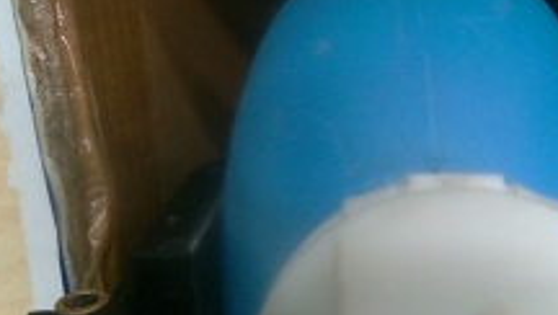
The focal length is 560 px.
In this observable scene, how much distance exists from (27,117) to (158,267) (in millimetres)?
198

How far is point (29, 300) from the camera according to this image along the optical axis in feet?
0.87

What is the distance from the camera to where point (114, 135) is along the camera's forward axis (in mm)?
87

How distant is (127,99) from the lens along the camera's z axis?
9.3cm

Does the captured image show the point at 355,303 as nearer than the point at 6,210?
Yes

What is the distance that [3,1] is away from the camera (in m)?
0.25

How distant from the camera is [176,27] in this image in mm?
115

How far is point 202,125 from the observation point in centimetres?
10.9

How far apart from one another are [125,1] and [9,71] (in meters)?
0.17

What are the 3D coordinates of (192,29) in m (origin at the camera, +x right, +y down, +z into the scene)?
(-0.018, -0.027, 0.121)

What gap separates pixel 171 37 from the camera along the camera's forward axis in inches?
4.38

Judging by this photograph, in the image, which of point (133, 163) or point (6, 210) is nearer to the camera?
point (133, 163)

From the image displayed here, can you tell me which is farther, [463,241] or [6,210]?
[6,210]

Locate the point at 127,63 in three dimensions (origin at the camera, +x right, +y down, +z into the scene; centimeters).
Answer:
(-2.4, -1.5, 9.4)

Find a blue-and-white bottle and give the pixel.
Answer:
[422,166]

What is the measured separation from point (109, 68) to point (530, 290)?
0.07 metres

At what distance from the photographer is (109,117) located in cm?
8.6
